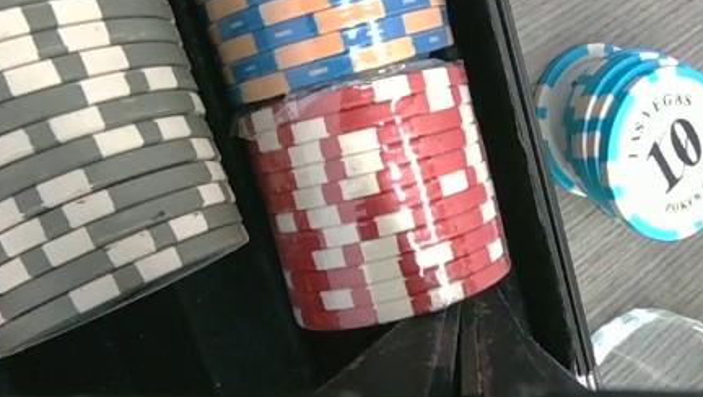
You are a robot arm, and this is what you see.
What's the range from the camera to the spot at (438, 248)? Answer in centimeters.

Looks like 11.3 centimeters.

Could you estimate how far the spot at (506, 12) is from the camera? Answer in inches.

Approximately 5.0 inches.

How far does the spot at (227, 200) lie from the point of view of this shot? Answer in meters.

I'd estimate 0.114 meters.

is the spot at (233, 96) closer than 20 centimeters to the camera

yes

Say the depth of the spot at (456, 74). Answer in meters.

Roughly 0.116 meters.

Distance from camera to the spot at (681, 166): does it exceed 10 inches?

no

